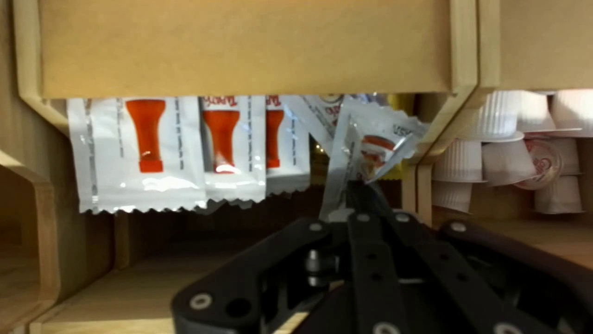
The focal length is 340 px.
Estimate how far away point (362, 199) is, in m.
0.145
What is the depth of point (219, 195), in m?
0.141
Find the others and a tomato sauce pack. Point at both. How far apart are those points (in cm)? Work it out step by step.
Others: pixel (148, 153), depth ≈ 13.0 cm
Tomato sauce pack: pixel (365, 148), depth ≈ 14.4 cm
Difference across the image ≈ 8.6 cm
Depth difference = 14.4 − 13.0 = 1.4 cm
Total distance = √(difference across the image² + depth difference²) = √(8.6² + 1.4²) = 8.7 cm
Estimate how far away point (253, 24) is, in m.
0.123
